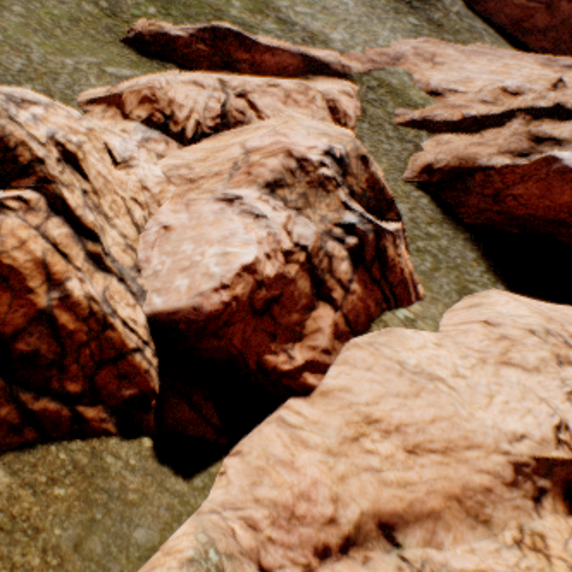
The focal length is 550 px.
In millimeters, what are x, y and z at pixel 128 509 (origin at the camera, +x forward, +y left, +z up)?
(16095, 4706, -6477)

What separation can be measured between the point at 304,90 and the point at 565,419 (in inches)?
942

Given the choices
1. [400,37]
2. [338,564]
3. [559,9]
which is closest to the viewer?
[338,564]

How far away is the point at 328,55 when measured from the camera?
43.0 meters

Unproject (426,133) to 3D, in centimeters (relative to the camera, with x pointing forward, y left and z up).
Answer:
(4201, -979, 1130)

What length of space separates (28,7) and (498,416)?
36.8 m

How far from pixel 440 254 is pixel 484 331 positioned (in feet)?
27.0

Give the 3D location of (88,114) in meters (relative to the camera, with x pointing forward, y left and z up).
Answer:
(28.24, 10.87, 9.48)

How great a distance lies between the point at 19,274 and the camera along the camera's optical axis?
1572cm

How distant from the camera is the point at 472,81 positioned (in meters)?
48.5

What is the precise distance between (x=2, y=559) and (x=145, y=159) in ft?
58.4

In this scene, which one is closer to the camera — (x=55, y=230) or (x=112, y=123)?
(x=55, y=230)

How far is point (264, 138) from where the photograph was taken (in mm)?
25901

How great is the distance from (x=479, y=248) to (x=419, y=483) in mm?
18859

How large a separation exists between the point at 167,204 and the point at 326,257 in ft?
24.2

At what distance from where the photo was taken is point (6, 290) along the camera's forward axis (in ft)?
50.4

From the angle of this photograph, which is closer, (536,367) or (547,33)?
(536,367)

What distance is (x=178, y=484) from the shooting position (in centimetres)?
1736

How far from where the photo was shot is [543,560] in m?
18.6

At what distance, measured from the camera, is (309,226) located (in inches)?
880

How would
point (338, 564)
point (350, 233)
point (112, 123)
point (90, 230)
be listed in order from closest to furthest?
point (338, 564) < point (90, 230) < point (350, 233) < point (112, 123)

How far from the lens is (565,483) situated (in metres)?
20.8

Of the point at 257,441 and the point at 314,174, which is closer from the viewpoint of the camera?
the point at 257,441
